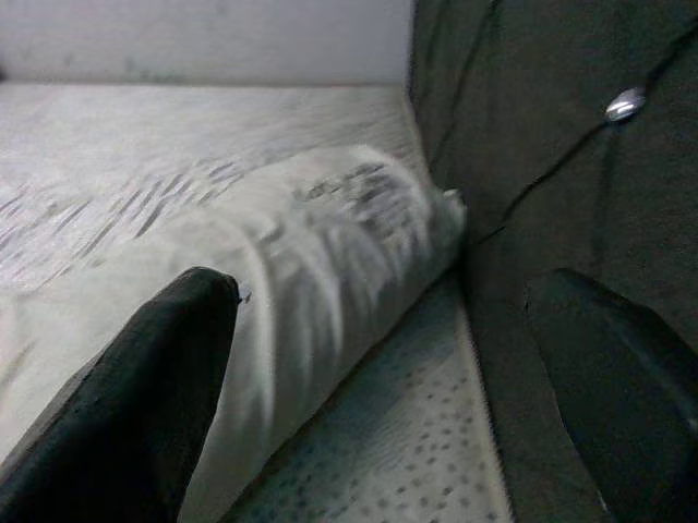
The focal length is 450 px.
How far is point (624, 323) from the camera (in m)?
0.073
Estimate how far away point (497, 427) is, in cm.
43.3
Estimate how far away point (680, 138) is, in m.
0.204
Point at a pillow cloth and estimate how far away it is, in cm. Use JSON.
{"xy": [333, 236], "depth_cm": 46.1}
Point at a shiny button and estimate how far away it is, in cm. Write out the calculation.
Position in the image: (626, 104)
Endpoints: (607, 119), (643, 92)
Size in pixels = √((643 − 607)² + (119 − 92)²) = 45 px
Actual size ≈ 2.6 cm
Distance from the camera = focal length × actual size / size in pixels = 450 × 2.6 / 45 = 26.0 cm
